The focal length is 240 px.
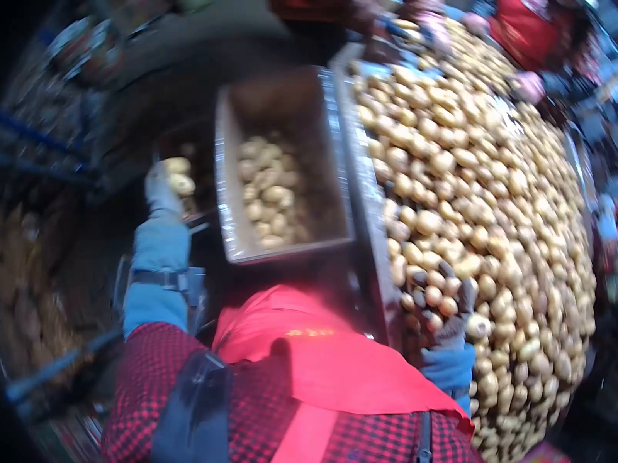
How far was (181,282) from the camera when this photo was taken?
13.75 inches

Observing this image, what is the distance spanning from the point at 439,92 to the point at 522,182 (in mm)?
320

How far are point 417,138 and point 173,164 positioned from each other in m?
0.493

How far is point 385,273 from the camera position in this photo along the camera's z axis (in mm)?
408

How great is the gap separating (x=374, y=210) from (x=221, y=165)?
1.032 feet

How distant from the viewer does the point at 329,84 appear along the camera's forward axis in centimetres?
44.7

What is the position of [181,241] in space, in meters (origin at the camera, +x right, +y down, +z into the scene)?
(-0.216, 0.015, 0.362)

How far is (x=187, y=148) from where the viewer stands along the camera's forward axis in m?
0.618

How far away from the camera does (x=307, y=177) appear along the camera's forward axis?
0.665 m

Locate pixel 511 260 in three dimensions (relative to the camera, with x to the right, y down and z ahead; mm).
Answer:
(398, 54, 343)

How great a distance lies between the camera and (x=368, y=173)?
421mm

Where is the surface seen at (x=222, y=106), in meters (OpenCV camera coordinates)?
(-0.197, -0.275, 0.451)

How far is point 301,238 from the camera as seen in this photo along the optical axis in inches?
24.38

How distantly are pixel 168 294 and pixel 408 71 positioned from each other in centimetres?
71.2

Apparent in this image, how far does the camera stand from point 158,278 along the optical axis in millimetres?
310

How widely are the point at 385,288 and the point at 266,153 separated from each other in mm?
451

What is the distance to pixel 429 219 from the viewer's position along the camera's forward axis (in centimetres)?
43.3
